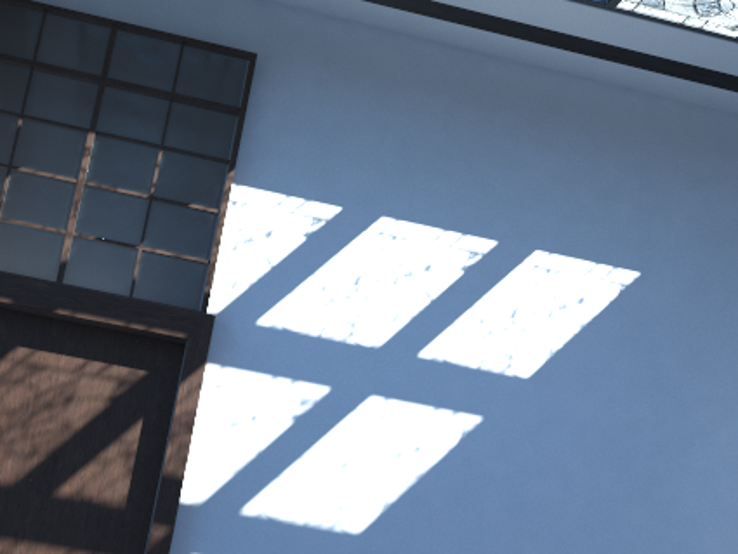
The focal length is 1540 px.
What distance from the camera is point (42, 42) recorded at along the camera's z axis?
7119 mm

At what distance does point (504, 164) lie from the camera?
749 cm

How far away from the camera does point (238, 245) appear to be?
23.5ft

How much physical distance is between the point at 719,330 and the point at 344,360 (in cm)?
189

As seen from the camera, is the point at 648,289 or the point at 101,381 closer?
the point at 101,381

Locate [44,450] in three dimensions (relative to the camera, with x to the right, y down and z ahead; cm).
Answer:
(-143, 77, 685)

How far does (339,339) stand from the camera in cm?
715

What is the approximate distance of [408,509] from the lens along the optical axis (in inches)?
278

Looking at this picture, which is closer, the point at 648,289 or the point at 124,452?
the point at 124,452

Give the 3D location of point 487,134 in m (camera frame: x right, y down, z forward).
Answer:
(0.58, -0.69, 7.50)

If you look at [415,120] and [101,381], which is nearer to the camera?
[101,381]

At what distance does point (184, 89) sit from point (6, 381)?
5.14ft

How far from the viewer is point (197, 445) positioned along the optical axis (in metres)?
6.93

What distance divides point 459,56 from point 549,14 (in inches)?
26.6

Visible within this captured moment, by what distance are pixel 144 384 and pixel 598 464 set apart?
7.08ft

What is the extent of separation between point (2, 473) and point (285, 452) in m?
1.25

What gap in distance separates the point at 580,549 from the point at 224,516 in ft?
5.50

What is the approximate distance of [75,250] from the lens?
22.8 feet

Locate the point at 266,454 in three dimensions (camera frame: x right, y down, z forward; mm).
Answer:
(-463, 804, 6982)

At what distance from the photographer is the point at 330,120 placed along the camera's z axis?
290 inches

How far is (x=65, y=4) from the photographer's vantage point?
7226 millimetres
